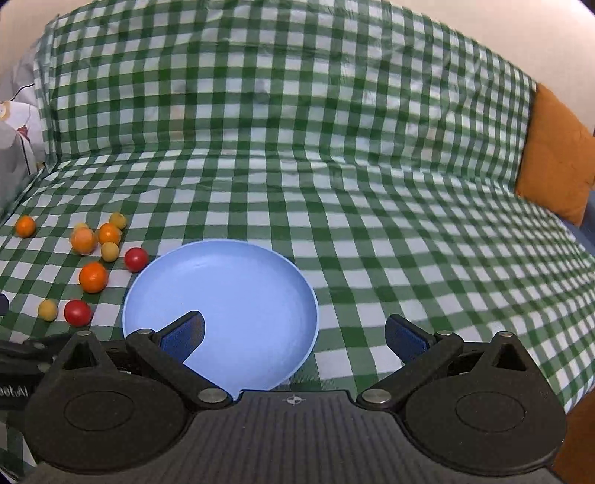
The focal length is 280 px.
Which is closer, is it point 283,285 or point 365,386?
point 365,386

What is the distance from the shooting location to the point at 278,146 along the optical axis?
0.60 m

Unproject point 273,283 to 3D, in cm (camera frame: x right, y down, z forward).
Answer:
(-2.3, 3.8, 30.6)

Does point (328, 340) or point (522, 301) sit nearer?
point (328, 340)

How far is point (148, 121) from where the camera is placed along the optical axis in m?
0.50

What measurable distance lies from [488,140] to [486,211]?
11.45 inches

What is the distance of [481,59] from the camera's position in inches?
21.42

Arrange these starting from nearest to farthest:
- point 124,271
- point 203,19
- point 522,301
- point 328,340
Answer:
point 328,340 → point 124,271 → point 522,301 → point 203,19

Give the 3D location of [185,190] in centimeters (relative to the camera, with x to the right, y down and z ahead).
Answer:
(-18.3, -9.8, 43.1)

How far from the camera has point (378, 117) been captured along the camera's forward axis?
593 mm

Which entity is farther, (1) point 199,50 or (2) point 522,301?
(1) point 199,50

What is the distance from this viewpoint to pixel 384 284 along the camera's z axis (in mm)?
334

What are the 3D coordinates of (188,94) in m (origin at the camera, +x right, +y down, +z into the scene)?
(-0.226, -0.331, 0.495)

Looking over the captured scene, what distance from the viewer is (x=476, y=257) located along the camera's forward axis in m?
0.41

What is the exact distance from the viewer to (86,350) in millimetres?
68

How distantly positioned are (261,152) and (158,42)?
14.03 inches

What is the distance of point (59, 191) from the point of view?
1.253 feet

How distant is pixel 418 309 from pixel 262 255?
19.9 cm

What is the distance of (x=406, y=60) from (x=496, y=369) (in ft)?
2.38

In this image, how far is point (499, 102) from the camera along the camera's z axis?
613mm

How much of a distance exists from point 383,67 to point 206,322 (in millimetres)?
649

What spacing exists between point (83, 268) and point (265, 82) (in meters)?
0.50

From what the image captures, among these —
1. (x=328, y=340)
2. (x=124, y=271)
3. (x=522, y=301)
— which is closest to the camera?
(x=328, y=340)
